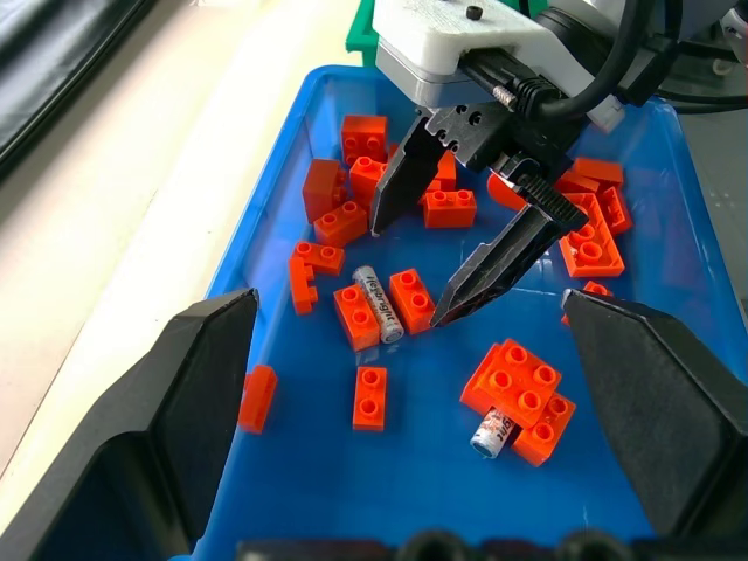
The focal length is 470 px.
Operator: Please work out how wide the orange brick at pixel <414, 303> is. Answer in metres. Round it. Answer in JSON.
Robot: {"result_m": 0.02}
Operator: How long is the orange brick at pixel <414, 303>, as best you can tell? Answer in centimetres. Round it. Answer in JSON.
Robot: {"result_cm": 3}
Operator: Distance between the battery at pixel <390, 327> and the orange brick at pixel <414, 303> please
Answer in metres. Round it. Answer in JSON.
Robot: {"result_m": 0.02}
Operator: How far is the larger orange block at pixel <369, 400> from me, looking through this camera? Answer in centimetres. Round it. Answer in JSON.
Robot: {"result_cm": 22}
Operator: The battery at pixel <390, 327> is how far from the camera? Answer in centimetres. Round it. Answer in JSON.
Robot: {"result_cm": 24}
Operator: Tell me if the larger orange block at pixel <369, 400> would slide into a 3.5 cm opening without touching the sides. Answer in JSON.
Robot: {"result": true}
